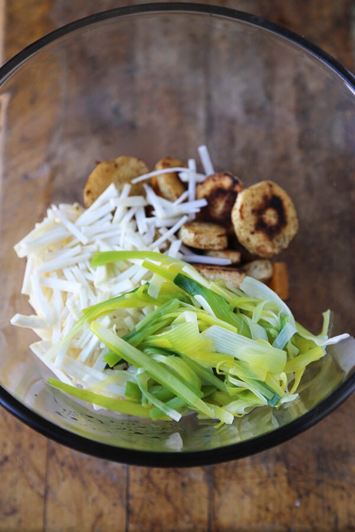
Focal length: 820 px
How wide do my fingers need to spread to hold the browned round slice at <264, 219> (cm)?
4.3 centimetres.
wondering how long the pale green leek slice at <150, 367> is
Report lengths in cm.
8.9 centimetres.
